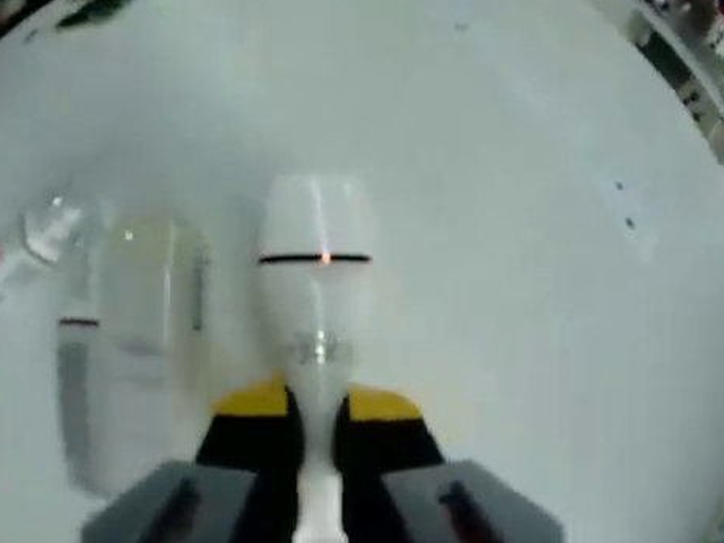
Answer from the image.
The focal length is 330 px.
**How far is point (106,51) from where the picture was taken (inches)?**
6.8 in

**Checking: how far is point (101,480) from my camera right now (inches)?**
3.1 in

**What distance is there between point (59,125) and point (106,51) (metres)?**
0.091 m

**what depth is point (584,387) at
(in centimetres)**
15.7 cm

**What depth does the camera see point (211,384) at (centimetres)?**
12.8 cm

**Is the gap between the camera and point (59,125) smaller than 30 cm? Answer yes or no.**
yes

